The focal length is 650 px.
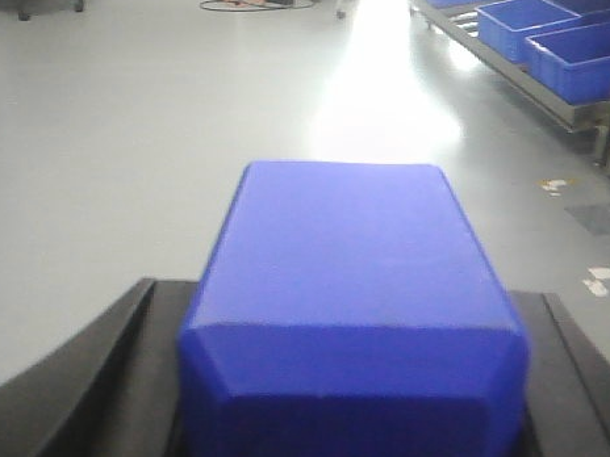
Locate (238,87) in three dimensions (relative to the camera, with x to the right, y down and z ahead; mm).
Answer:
(-297, -633, 2885)

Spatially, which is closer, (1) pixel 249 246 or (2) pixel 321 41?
(1) pixel 249 246

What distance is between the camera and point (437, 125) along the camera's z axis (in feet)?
8.48

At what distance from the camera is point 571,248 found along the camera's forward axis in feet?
6.14

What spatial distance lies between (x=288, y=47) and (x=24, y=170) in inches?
63.95

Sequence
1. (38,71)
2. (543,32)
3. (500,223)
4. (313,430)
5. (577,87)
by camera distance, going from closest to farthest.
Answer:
(313,430) < (500,223) < (577,87) < (543,32) < (38,71)

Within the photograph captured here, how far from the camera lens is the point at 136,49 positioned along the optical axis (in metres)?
3.30

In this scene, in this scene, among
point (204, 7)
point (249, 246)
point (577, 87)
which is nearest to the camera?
point (249, 246)

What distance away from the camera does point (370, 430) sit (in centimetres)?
7.4

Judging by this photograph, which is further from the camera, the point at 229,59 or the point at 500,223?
the point at 229,59

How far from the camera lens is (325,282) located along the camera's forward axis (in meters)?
0.09

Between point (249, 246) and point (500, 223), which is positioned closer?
point (249, 246)

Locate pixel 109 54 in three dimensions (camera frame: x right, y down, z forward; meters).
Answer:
(-0.963, -0.862, 3.211)

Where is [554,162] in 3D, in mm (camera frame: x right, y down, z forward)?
(905, -241, 2327)

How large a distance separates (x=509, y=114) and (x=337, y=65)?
0.92m

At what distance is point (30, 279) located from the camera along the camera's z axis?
5.656 ft

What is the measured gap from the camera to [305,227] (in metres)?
0.10

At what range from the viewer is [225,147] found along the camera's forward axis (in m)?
2.38

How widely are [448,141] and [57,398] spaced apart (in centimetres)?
247.2

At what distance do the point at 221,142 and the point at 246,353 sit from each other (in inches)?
94.09

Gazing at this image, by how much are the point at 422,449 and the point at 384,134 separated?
8.128ft

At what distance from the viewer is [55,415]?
7.4 centimetres

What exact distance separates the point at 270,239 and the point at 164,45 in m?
3.46
